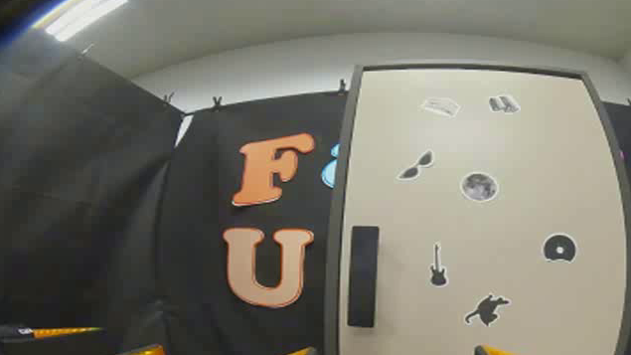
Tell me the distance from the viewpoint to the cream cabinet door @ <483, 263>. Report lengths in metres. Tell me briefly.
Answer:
Around 0.312 m.
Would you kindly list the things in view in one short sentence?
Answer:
There is a panel with a handle and several stickers, cut-out letters on hanging fabric, some clips and a ceiling light.
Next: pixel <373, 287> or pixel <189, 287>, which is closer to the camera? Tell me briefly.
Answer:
Pretty sure it's pixel <373, 287>.
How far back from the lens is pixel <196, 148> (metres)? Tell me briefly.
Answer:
About 1.176 m.
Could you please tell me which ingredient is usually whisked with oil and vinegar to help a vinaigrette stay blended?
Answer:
Mustard
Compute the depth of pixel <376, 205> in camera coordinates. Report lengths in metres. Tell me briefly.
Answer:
Around 0.392 m.
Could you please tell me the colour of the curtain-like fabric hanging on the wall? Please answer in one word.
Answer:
Black
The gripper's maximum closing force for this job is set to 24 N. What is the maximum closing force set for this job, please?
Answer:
24 N
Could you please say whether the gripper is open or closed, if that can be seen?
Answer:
I can't tell for certain, because only small yellow tips are visible at the bottom edge.
